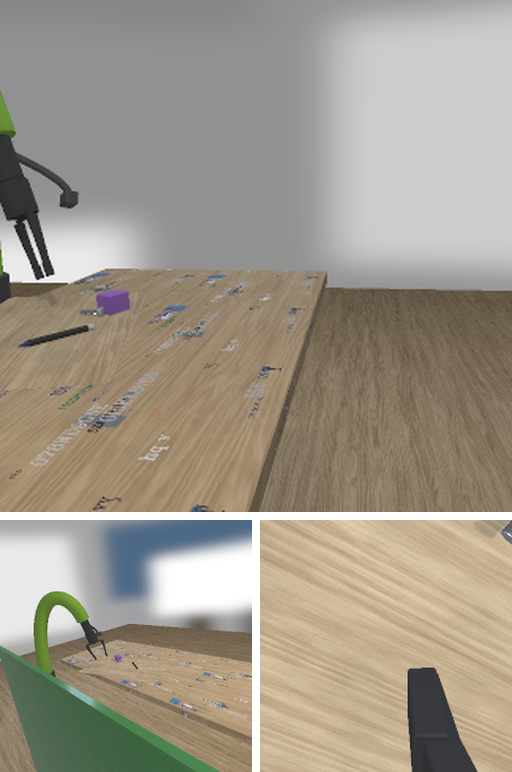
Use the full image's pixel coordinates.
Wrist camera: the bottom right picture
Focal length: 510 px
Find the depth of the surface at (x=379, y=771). Depth: 8.1 inches.
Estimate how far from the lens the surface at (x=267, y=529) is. It's about 6.6 inches away.
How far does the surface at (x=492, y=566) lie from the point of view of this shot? It's roughly 7.5 inches from the lens.
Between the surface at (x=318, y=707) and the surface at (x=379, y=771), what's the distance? ~1.5 inches
